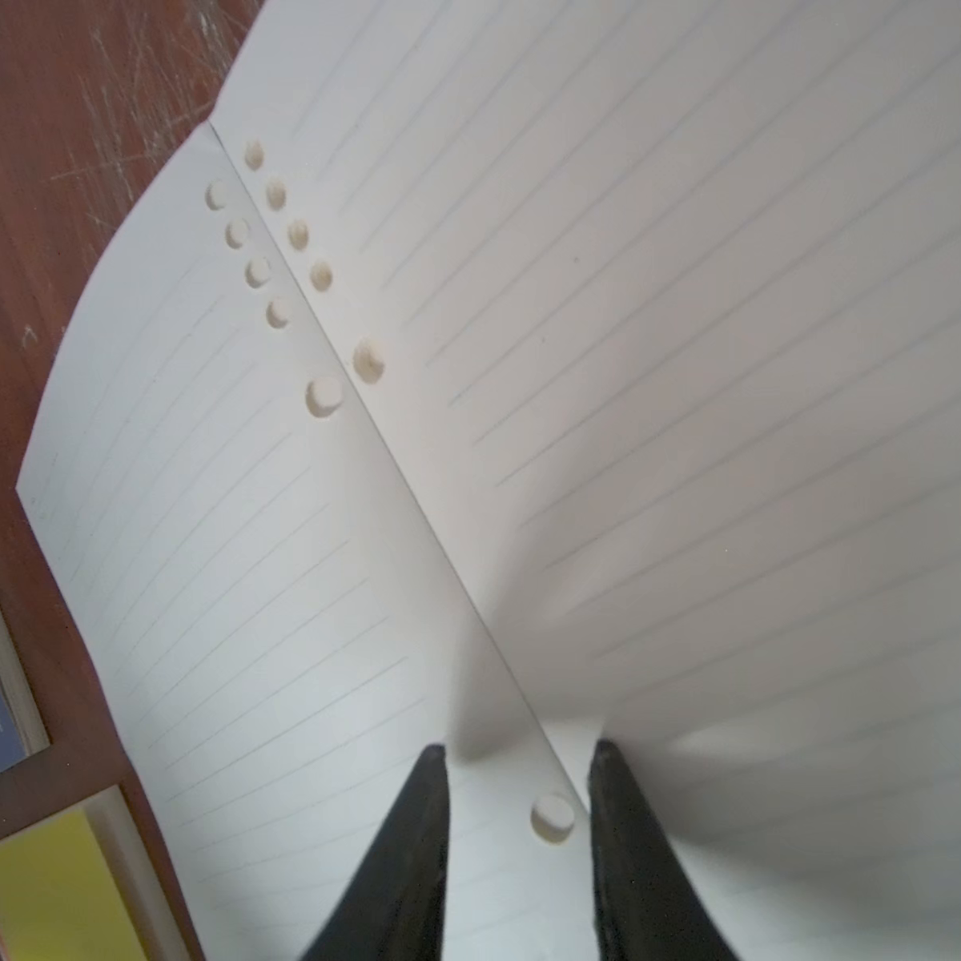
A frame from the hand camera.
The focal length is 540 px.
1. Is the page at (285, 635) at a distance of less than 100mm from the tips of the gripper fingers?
Yes
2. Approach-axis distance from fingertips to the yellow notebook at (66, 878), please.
Approx. 0.051m
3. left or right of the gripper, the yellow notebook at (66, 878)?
Left
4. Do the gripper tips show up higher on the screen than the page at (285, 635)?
No
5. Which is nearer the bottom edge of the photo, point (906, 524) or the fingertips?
The fingertips
